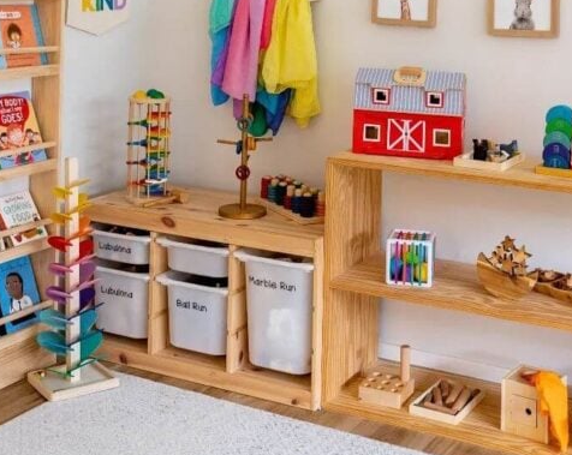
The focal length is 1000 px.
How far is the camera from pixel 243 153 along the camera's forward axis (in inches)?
130

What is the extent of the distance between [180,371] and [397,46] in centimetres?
129

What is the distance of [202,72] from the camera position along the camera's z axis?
3675 mm

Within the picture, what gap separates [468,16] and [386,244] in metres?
0.78

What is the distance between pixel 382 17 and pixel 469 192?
0.64m

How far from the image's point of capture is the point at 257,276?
3.20m

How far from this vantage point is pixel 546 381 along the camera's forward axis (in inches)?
112

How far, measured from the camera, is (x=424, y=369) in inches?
135

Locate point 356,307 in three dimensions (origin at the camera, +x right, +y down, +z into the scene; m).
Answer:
(0.23, 0.26, 3.27)

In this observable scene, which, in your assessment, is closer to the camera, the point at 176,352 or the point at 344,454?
the point at 344,454

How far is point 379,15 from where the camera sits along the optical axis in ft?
10.7

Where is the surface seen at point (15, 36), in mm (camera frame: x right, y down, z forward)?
(-849, -599, 3122)

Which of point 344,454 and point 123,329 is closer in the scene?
point 344,454

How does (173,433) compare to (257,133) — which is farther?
(257,133)

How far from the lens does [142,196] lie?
3463 mm

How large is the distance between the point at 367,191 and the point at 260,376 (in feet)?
2.25

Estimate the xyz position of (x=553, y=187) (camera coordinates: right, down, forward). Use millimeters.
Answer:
(729, -108, 2714)

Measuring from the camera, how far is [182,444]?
288cm

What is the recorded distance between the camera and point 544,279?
296 centimetres

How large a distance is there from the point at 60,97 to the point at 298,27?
806 millimetres

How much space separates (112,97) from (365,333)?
1.27 metres
